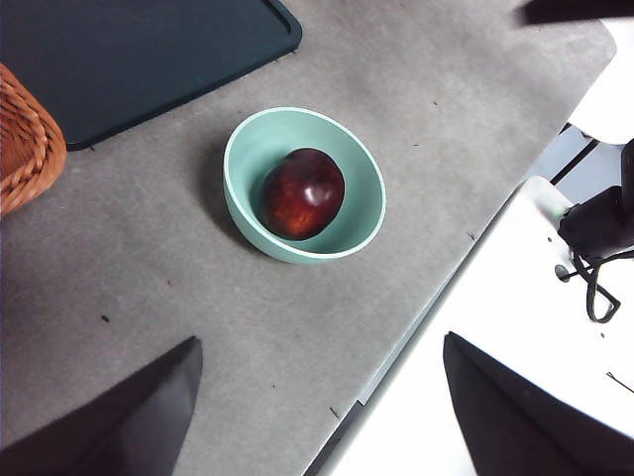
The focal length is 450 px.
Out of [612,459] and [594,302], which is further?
[594,302]

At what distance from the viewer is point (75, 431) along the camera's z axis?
0.254 feet

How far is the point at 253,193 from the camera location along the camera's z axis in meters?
0.345

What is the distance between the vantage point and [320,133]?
0.354 meters

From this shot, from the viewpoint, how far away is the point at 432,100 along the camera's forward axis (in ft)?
1.618

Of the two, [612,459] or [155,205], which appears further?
[155,205]

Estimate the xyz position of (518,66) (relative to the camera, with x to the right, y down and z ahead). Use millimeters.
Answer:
(256, -227, 597)

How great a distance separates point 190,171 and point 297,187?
8.9 cm

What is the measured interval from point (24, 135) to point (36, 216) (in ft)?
0.196

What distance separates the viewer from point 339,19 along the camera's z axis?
48.6 cm

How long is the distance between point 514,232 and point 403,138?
0.144 m

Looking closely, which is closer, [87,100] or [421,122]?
[87,100]

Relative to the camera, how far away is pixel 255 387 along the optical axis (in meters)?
0.292

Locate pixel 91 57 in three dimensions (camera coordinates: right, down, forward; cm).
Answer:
(-17.6, -13.7, 34.1)

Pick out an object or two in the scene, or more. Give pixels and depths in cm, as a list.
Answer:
- plum [301, 193]: 30.8 cm
- bowl [368, 178]: 34.6 cm

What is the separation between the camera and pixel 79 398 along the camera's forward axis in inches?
9.90

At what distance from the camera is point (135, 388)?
92 mm

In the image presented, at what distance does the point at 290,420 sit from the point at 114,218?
6.95 inches
